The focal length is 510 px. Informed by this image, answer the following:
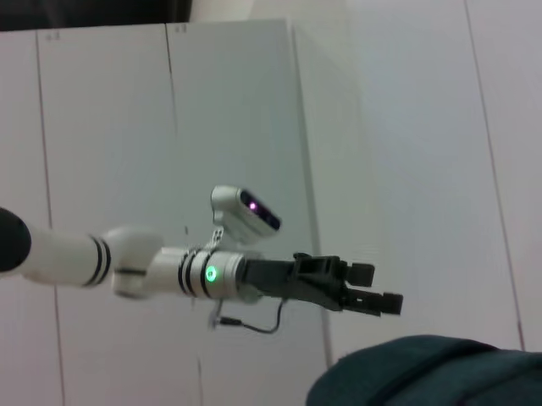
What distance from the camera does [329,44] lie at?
126.8 cm

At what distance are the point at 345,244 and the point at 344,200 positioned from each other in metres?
0.108

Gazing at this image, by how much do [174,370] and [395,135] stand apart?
0.906 metres

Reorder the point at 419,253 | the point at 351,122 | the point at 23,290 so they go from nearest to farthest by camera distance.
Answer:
1. the point at 419,253
2. the point at 351,122
3. the point at 23,290

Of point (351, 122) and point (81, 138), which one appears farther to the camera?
point (81, 138)

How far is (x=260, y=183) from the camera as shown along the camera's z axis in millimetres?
1525

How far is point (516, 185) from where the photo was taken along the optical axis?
672 mm

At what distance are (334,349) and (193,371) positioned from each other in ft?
1.312

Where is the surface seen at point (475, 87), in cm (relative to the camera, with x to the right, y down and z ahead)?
(28.1, -16.7, 73.1)

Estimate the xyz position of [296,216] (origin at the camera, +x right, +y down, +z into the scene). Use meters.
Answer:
(0.060, 0.031, 1.520)

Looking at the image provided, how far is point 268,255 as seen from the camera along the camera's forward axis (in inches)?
59.00

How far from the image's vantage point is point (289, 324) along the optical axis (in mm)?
1478

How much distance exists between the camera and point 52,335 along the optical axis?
4.643 feet

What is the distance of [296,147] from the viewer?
5.072ft

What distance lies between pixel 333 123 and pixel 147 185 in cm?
57.7

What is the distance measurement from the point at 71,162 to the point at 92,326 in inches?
18.43

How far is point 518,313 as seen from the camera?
0.689m

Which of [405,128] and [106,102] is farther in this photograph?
[106,102]

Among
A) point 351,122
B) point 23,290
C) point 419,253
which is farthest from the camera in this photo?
point 23,290

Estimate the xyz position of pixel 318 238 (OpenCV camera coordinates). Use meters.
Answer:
(0.121, 0.098, 1.501)

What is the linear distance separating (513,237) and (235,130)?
39.26 inches

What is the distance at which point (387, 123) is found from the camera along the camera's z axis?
991mm
